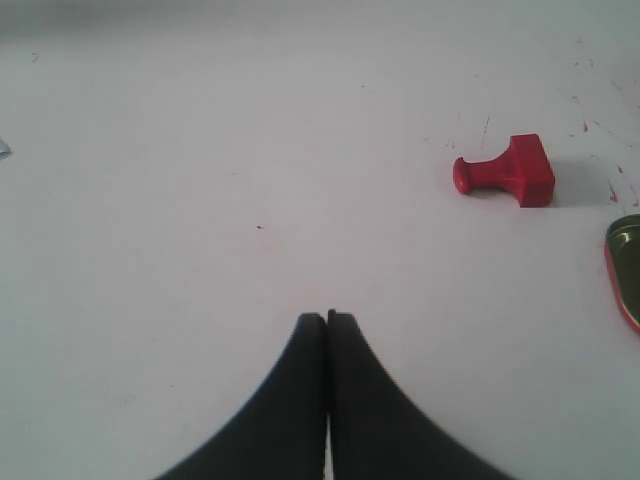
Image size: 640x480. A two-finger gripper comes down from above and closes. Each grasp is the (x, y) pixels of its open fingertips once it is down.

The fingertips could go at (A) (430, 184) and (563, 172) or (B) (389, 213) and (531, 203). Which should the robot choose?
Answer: A

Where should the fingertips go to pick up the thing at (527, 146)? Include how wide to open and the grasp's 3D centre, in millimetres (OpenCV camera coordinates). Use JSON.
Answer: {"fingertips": [[488, 151], [540, 213]], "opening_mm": 57, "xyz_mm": [117, -23, 299]}

